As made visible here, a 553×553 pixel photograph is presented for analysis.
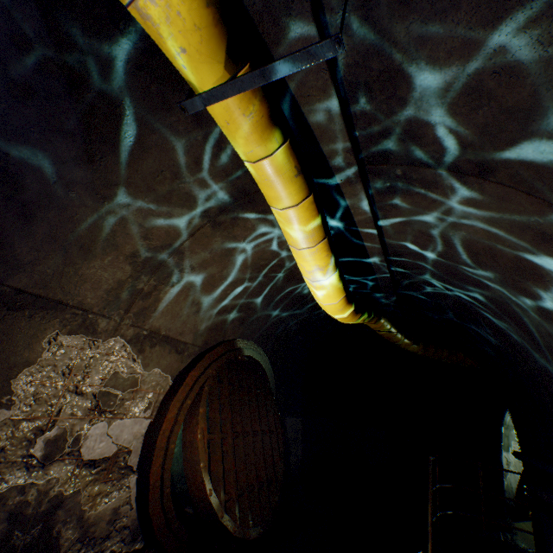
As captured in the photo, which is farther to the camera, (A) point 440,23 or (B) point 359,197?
(B) point 359,197

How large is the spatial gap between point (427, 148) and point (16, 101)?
2968 millimetres

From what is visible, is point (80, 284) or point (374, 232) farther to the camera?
point (374, 232)

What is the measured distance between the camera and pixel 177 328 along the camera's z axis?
3.82 meters

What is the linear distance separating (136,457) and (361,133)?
171 inches

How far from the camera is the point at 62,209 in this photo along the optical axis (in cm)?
240

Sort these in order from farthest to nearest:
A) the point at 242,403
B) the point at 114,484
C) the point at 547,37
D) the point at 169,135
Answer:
the point at 242,403 → the point at 114,484 → the point at 169,135 → the point at 547,37

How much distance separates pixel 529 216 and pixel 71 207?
11.8 feet

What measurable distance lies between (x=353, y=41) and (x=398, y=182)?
1.22 m

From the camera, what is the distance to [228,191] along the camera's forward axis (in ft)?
9.71

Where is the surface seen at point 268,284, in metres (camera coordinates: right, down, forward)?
(-0.14, 0.14, 4.57)

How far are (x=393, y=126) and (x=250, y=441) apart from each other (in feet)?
15.7

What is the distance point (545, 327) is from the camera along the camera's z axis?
2.61 metres

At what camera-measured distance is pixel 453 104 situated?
1.66 meters

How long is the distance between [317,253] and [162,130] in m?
1.71

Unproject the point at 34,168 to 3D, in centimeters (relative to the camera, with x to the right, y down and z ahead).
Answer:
(-192, -85, 219)

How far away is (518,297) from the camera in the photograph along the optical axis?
2703 mm

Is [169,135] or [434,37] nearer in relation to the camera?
[434,37]

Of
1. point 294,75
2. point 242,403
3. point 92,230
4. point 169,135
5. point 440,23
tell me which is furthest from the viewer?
point 242,403

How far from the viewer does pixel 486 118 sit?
1604 mm

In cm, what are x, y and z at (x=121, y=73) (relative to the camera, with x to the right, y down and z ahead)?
(-111, -145, 198)

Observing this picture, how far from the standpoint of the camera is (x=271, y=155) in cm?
194

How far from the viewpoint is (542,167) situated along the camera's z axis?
1.58 m
